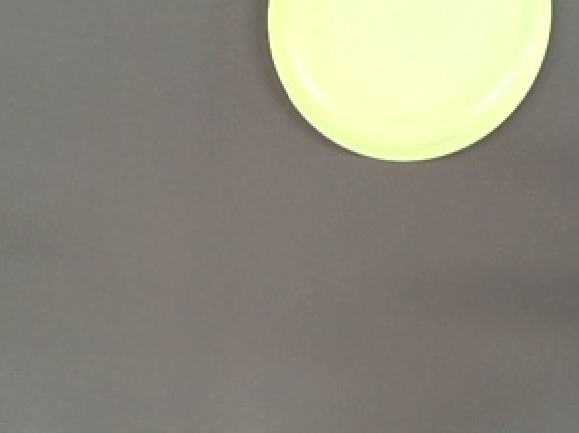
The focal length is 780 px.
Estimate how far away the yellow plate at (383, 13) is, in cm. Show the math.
True size ≈ 18.5 cm
Endpoints: (268, 13), (550, 13)
Size in pixels = 550 − 268 = 282 px
Depth = focal length × true size ÷ size in pixels = 780 × 18.5 ÷ 282 = 51.2 cm
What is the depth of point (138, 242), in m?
0.58
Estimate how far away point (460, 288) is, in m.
0.59
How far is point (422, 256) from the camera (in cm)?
58.2
